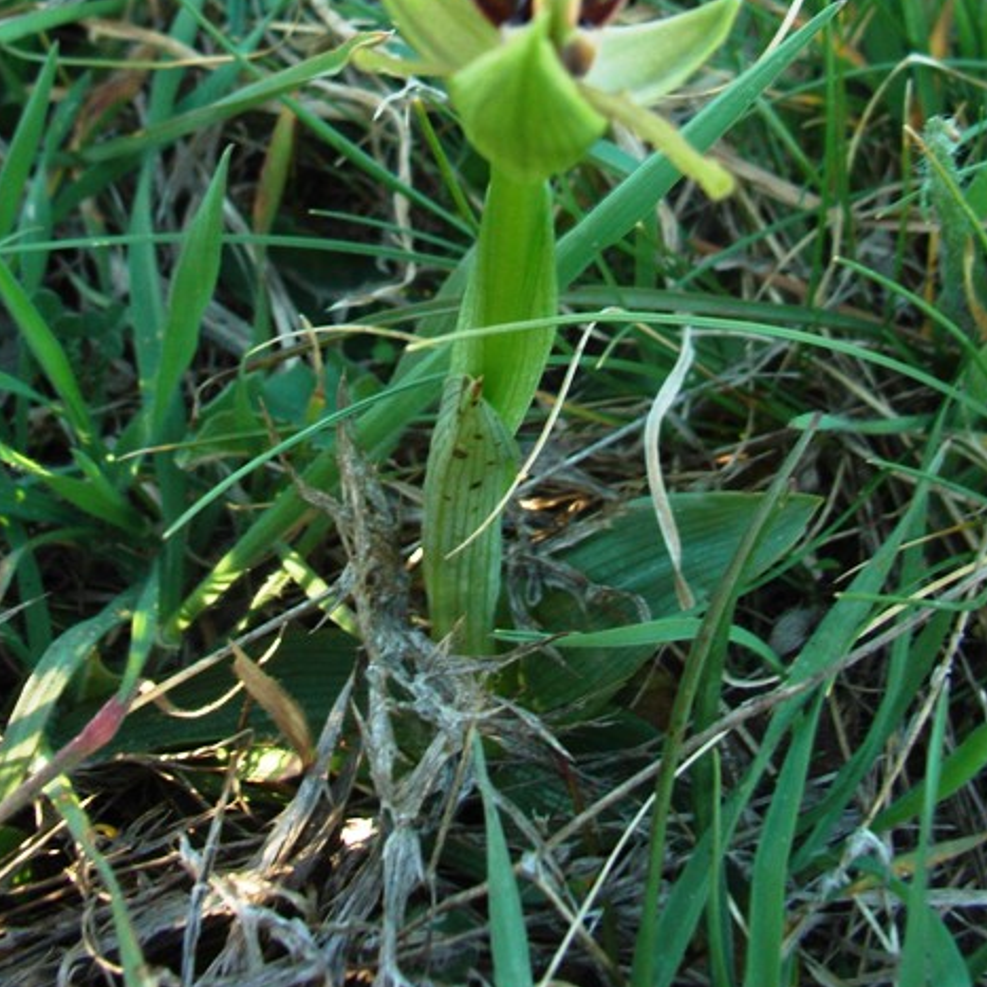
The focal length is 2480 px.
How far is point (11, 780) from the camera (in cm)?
16.7
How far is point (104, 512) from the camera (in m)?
0.184
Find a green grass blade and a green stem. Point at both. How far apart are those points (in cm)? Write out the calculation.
Green grass blade: at (774, 884), depth ≈ 15.5 cm
Green stem: at (487, 408), depth ≈ 16.2 cm
Gap across the image ≈ 3.4 cm
Depth gap = 16.2 − 15.5 = 0.7 cm
Distance = √(gap across the image² + depth gap²) = √(3.4² + 0.7²) = 3.5 cm
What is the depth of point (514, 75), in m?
0.141
